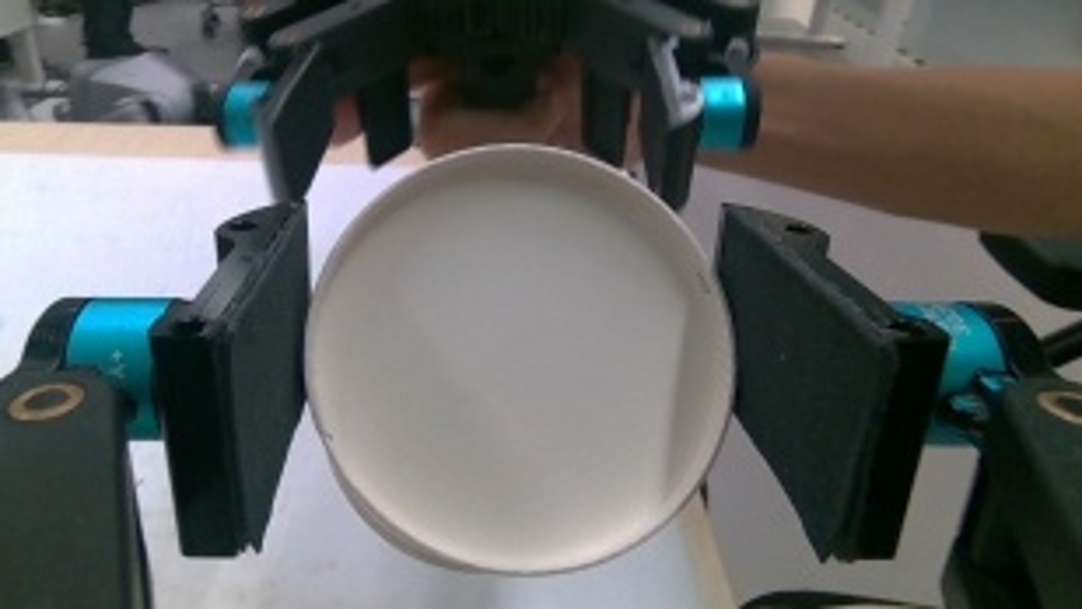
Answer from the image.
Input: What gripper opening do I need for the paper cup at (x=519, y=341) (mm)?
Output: 47 mm
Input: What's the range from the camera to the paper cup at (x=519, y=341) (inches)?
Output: 3.3 in
